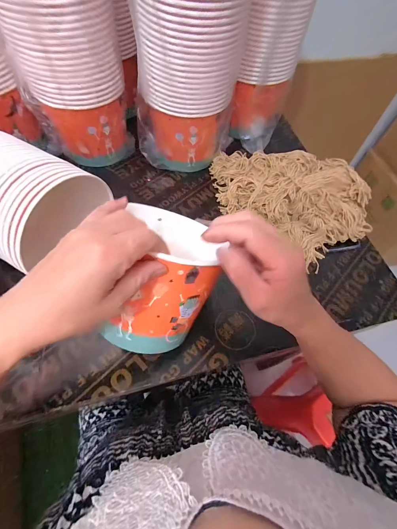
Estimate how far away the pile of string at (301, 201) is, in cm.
49.8
